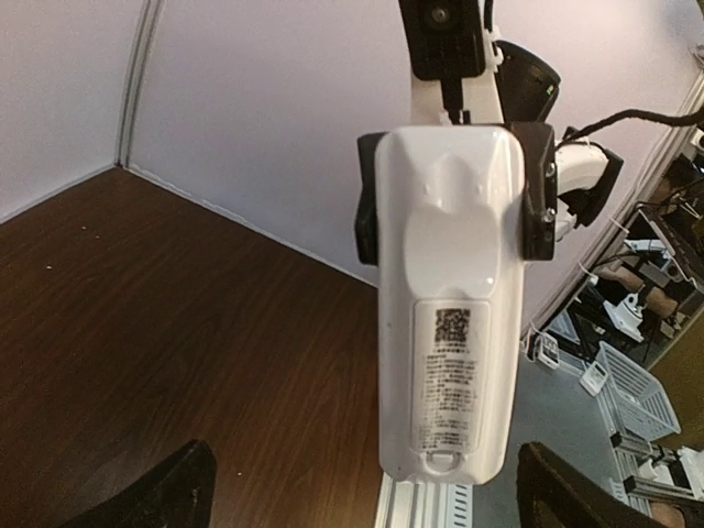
> Compute the depth of the spot at column 667, row 219 in camera coordinates. [cm]
52.4 cm.
> What distance separates the spot at column 337, row 272 from the spot at column 277, row 184, in cm?
21.3 cm.
> Who's closer to the camera, the spot at column 611, row 359 or the spot at column 552, row 486?
The spot at column 552, row 486.
